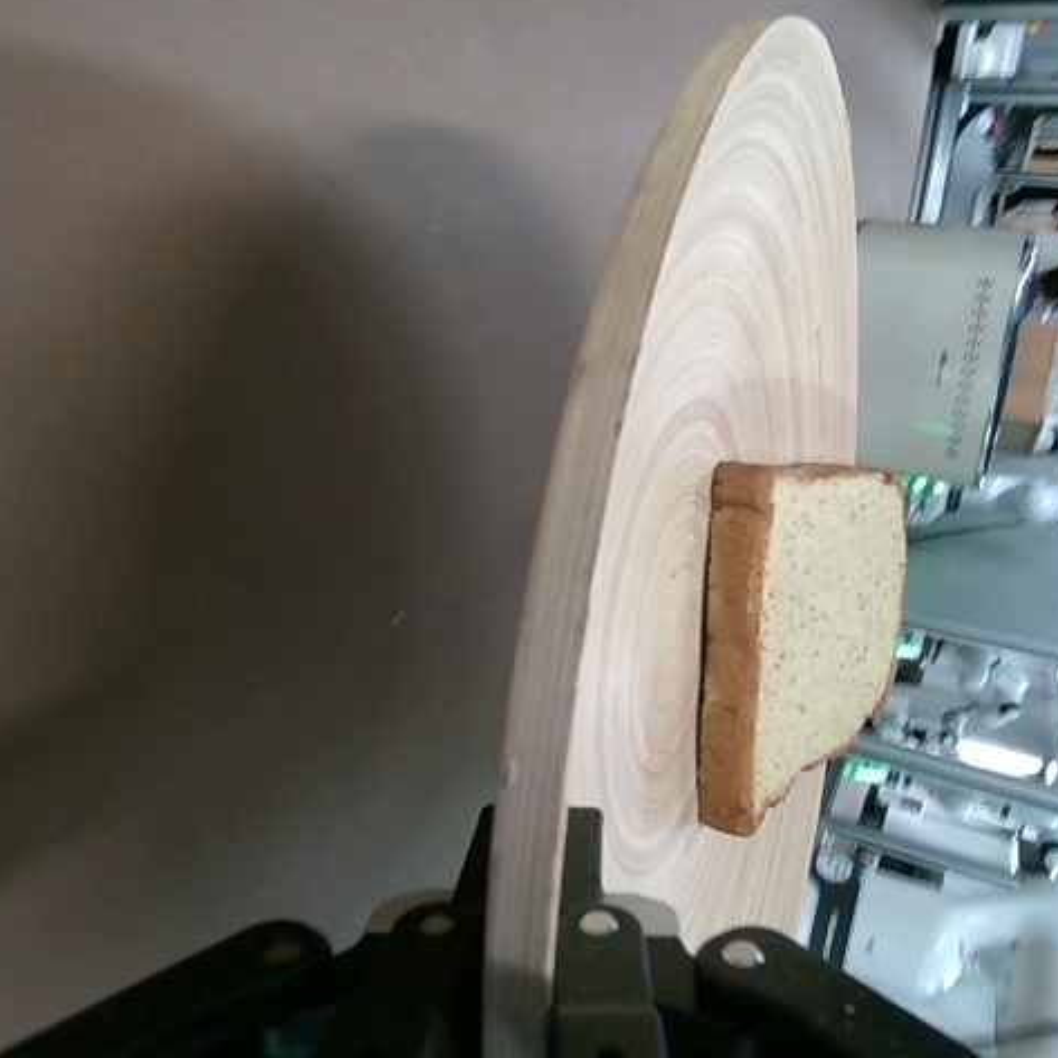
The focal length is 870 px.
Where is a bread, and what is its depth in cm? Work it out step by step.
Position in the image: (806, 537)
Edges: (795, 778), (811, 465)
Apparent size = √((811 − 795)² + (778 − 465)²) = 313 px
Actual size ≈ 9.5 cm
Depth = focal length × actual size ÷ apparent size = 870 × 9.5 ÷ 313 = 26.4 cm
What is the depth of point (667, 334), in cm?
18.6
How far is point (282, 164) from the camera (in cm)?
21.5
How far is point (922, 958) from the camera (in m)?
0.849
